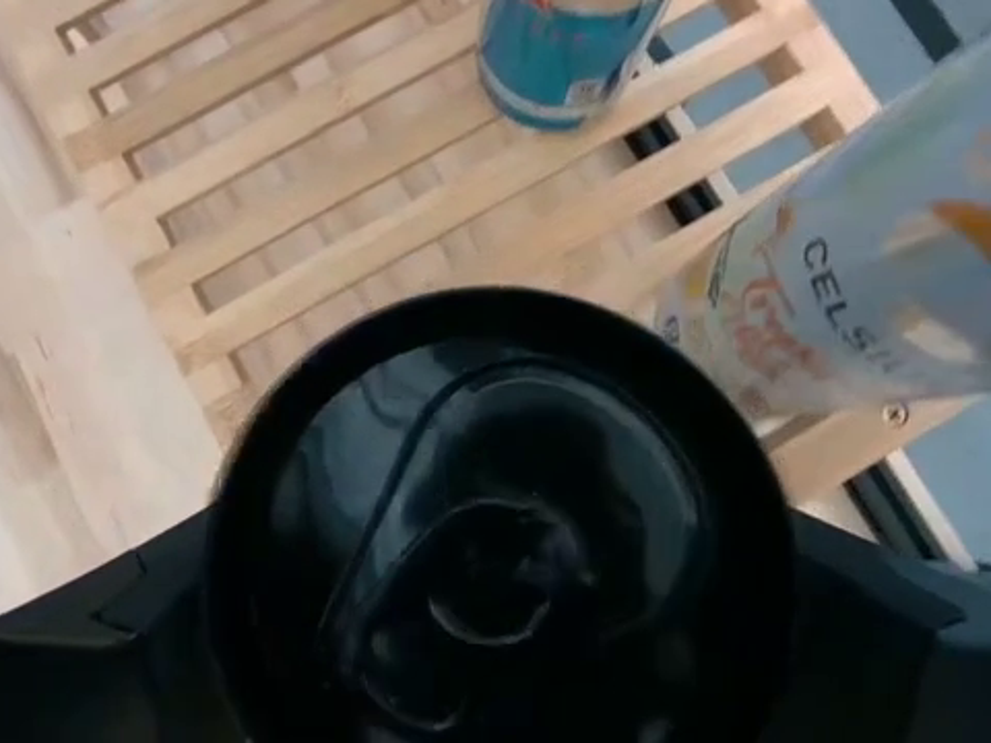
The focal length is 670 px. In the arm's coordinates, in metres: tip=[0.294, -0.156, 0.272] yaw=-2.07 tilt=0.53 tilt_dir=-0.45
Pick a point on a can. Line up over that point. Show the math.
Can: at (564, 48)
Going straight down, the gripper lands at: (472, 491)
Gap right in the picture ≈ 0.025 m
Gap up in the picture ≈ 0.119 m
Picture right, in the arm's axes = (cos(yaw), sin(yaw)) = (cos(-2.07), sin(-2.07)) = (-0.479, -0.878)
Picture up, in the arm's axes = (-sin(yaw), cos(yaw)) = (0.878, -0.479)
Move = gap right × picture right + gap up × picture up = 0.025 × (-0.479, -0.878) + 0.119 × (0.878, -0.479) = (0.093, -0.079) m
Goal = tip + move = (0.294, -0.156) + (0.093, -0.079) = (0.387, -0.235) m
Distance to move = √(0.093² + (-0.079)²) = 0.122 m
Lined up already (within 0.02 m)? 0.122 ≥ 0.02, so no
